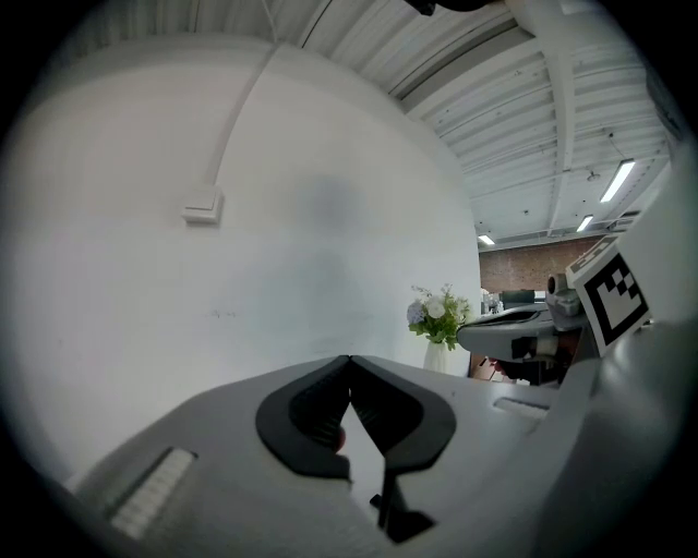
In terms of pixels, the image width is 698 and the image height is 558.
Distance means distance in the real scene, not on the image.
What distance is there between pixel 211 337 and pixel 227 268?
0.173m

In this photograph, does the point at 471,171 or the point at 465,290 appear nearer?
the point at 465,290

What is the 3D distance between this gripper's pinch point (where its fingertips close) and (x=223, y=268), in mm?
396

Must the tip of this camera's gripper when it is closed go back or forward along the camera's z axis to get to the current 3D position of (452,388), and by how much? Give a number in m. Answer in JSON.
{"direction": "back", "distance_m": 0.049}

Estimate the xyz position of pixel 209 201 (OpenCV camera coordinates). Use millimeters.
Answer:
(-316, -176, 292)

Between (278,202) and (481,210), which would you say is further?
(481,210)

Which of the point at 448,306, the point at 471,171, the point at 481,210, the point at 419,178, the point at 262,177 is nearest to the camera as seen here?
the point at 448,306

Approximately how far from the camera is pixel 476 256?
1333 millimetres

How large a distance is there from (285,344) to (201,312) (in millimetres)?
229

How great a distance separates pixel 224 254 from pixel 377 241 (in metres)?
0.508

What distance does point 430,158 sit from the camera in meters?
0.993

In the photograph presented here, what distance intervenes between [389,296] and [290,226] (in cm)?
44.4

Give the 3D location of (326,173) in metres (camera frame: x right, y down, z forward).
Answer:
(-0.072, -0.362, 0.514)

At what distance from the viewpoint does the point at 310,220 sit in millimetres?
476

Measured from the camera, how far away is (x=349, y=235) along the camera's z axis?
550 mm

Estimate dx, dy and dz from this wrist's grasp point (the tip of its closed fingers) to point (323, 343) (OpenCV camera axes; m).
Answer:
(-0.081, 0.149, 0.365)

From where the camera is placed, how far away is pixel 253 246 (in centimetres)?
38.7

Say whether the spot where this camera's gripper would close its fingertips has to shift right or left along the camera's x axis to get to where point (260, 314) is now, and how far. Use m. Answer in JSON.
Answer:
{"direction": "left", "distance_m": 0.231}

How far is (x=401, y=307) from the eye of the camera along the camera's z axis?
673 millimetres

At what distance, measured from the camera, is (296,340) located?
43.2cm

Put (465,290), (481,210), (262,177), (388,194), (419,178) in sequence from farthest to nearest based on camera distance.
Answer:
(481,210) > (465,290) > (419,178) > (388,194) > (262,177)

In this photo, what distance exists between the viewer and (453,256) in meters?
1.006

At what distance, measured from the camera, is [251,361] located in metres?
0.362

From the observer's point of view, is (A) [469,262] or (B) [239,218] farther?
(A) [469,262]

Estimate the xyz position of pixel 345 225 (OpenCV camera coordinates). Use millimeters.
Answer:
(-7, -179, 542)

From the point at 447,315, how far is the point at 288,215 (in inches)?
19.89

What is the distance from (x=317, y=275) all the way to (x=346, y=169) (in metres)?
0.423
